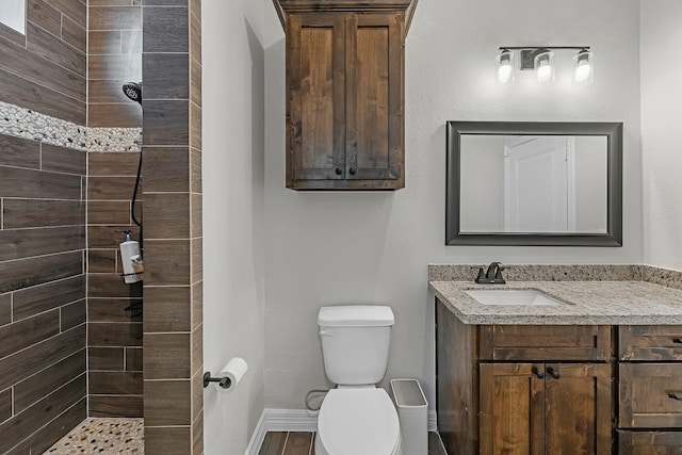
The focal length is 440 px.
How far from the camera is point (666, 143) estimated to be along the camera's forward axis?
2.35m

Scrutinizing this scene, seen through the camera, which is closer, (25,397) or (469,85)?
(25,397)

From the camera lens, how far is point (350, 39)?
2.23 meters

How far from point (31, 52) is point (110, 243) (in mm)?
942

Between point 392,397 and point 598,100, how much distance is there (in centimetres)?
207

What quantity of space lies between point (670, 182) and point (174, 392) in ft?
8.44

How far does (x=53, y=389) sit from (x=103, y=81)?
1.54 metres

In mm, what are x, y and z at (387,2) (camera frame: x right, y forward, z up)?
(230, 2195, 1116)

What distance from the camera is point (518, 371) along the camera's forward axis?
5.88 ft

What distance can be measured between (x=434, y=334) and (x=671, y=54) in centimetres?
194

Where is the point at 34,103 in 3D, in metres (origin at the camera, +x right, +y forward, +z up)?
(-1.34, 1.94, 0.54)

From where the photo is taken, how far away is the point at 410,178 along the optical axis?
8.50ft

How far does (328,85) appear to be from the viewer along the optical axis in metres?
2.24

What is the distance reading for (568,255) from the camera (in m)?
2.58

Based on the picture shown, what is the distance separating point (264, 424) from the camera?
259cm

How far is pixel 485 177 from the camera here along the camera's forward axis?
2537mm

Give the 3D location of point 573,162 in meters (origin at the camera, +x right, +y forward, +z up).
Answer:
(1.34, 2.54, 0.37)

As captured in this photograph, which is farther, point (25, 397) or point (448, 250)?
point (448, 250)

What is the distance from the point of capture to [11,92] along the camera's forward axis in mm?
1813

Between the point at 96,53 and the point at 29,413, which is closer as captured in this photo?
the point at 29,413

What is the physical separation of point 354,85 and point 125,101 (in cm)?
119
